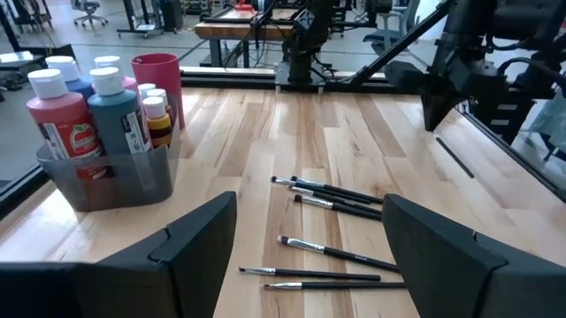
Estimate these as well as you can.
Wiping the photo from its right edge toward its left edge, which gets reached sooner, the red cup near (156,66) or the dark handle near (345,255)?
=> The dark handle
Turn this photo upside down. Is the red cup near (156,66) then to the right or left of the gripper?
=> Right
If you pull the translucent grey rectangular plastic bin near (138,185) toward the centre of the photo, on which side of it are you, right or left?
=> Right
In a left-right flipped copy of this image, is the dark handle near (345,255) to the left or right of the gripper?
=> Left
